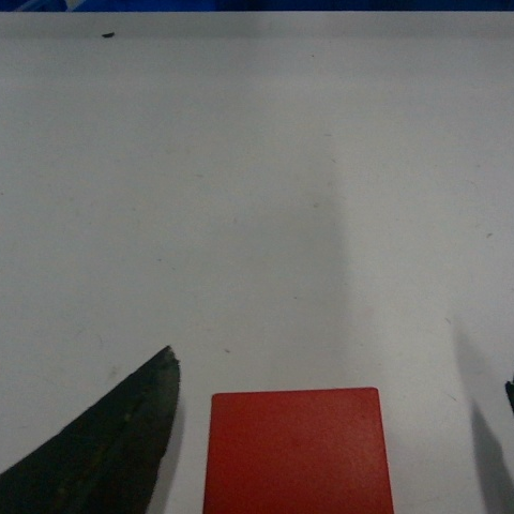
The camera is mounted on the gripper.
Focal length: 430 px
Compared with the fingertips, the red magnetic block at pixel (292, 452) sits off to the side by 12 mm left.
